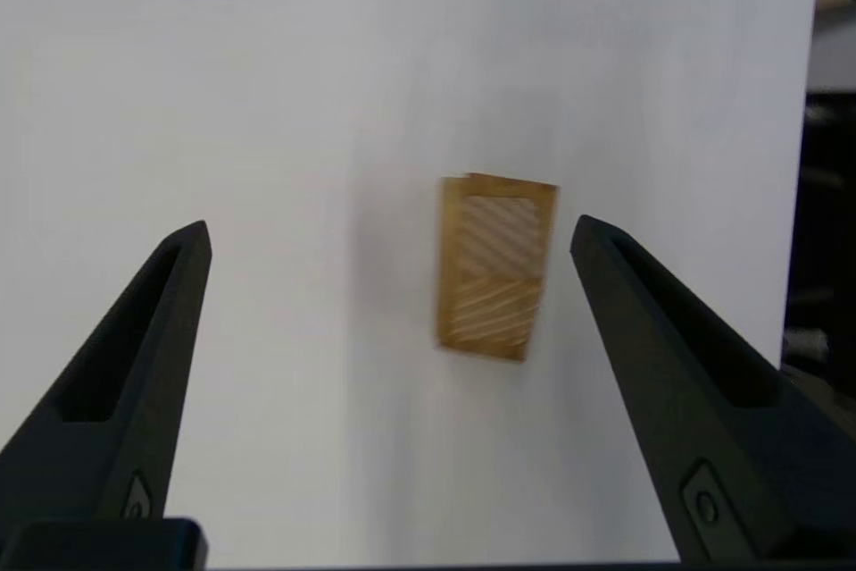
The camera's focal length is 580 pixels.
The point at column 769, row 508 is 16.7 cm above the work surface.
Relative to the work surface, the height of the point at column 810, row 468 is 16.4 cm.
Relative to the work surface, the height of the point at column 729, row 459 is 16.0 cm.
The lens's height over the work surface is 23.4 cm.
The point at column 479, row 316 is 3.0 cm above the work surface.
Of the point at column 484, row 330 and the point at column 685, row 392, the point at column 484, row 330 is lower.
